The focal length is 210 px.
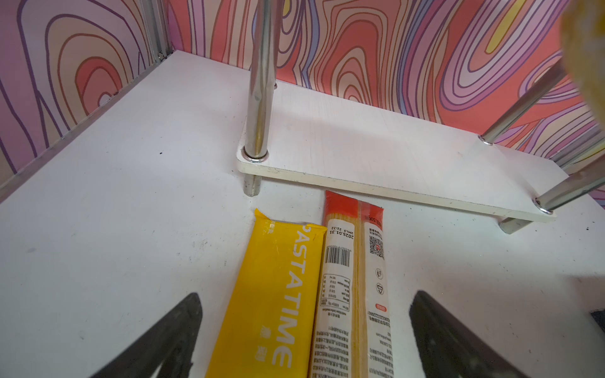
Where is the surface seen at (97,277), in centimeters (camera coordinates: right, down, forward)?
(-18.9, 7.9, 19.2)

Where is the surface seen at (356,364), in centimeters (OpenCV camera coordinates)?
(4.2, 13.8, 17.4)

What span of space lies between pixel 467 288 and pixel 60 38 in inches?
25.46

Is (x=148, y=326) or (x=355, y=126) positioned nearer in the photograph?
(x=148, y=326)

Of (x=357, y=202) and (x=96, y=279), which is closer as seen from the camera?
(x=96, y=279)

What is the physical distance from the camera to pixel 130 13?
0.408 metres

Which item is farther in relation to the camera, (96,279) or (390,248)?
(390,248)

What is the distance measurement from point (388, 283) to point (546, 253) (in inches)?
13.77

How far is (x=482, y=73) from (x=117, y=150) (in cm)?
77.8

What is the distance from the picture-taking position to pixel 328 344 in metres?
0.179

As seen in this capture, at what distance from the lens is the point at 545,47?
19.58 inches

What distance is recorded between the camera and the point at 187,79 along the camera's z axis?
0.418 m

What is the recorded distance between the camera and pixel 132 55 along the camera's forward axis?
43.4cm

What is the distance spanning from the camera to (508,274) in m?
0.323

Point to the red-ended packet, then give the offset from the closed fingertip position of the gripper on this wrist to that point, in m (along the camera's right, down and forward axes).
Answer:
[354, 261], offset (0.055, 0.028, 0.140)

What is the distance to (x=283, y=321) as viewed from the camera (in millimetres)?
184

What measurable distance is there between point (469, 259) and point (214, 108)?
1.579ft

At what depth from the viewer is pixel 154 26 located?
464 millimetres
